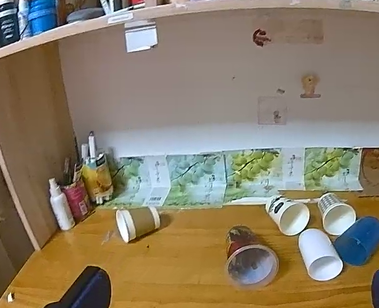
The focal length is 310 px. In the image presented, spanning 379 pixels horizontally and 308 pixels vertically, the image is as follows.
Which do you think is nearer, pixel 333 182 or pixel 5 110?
pixel 5 110

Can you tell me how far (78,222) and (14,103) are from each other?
1.112 feet

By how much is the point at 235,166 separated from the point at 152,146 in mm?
232

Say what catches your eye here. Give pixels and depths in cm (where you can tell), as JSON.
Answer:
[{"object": "clear printed cup", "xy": [252, 257]}, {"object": "blue cup", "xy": [360, 240], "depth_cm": 48.0}, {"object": "bookshelf", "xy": [267, 8]}, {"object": "brown paper cup", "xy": [136, 223], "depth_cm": 65.5}, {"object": "plain white cup", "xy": [319, 254], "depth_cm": 46.7}]

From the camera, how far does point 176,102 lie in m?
0.786

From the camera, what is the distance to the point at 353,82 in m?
0.673

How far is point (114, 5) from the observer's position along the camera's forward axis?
1.869 feet

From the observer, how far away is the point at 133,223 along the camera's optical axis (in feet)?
2.133

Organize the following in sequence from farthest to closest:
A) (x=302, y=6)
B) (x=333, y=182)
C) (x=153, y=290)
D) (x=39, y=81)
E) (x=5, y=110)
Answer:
(x=333, y=182), (x=39, y=81), (x=5, y=110), (x=153, y=290), (x=302, y=6)

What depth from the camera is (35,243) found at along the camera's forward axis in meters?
0.670

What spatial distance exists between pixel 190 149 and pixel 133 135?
161 millimetres

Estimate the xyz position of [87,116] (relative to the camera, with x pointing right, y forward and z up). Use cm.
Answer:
(-28.7, 84.6, 10.8)

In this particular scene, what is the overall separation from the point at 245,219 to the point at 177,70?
1.289 feet

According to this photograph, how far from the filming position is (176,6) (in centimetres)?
41.3

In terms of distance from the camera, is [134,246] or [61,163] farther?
[61,163]

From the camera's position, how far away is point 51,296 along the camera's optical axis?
0.531m

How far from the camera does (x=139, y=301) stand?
503mm

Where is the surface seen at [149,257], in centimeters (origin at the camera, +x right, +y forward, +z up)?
(-8.6, 61.3, -20.8)
